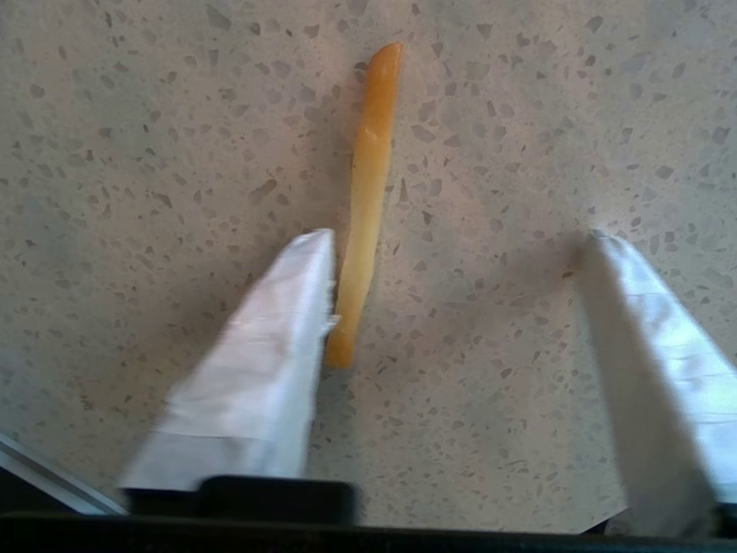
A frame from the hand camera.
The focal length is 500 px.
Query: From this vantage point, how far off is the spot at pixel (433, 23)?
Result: 3.3 inches
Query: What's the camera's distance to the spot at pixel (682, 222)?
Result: 3.8 inches
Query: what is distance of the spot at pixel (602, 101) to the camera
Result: 3.4 inches
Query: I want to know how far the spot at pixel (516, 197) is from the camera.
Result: 3.9 inches
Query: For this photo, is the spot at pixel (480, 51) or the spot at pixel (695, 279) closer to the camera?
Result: the spot at pixel (480, 51)
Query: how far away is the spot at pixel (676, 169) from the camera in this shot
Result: 3.6 inches
